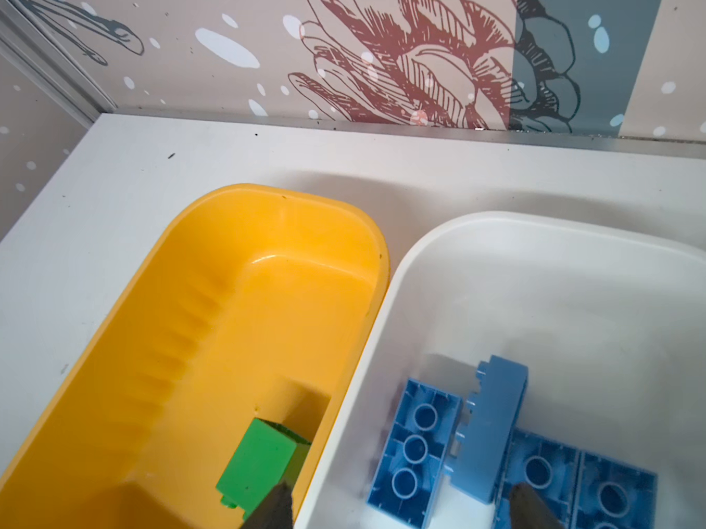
To move the white tub at x=606, y=246 away from the middle of the image, do I slide it left or right?
[A] right
[B] left
A
Suppose the white tub at x=606, y=246 gets bumped rightward in the photo. Does that move it toward the centre?
[A] no
[B] yes
A
In a horizontally flipped, selfie-style version of this photo, is the yellow tub at x=205, y=220 on the right or left?
[A] left
[B] right
B
